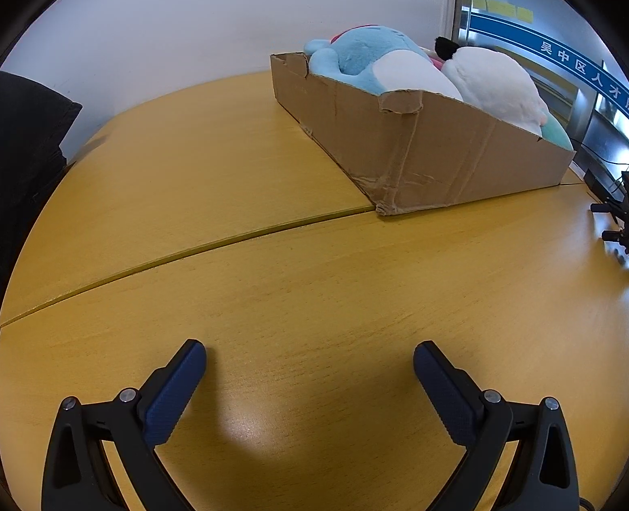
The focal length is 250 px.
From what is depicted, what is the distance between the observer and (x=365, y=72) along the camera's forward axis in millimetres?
165

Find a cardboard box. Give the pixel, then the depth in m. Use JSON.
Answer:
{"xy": [435, 153], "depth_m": 0.135}

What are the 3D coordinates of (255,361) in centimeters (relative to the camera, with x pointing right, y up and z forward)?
(-2.8, -5.1, 11.0)

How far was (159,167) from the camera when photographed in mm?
232

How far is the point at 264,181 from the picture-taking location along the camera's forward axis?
0.20 metres

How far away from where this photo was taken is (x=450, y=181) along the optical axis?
0.16 metres

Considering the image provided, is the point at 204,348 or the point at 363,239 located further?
the point at 363,239

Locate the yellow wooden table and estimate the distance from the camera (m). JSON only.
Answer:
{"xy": [274, 274], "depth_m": 0.143}

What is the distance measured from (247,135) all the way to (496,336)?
313mm

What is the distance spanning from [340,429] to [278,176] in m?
0.19

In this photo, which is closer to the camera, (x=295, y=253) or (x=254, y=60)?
(x=295, y=253)

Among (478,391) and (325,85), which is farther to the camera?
(325,85)

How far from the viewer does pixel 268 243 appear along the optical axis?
0.519 ft

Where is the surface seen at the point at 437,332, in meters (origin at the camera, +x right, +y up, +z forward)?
(0.068, -0.041, 0.120)

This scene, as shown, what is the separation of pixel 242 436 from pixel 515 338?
0.546 ft

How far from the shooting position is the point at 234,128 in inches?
11.33

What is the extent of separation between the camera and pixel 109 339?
0.11m

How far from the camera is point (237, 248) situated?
6.10 inches

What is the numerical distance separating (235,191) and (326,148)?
0.307ft
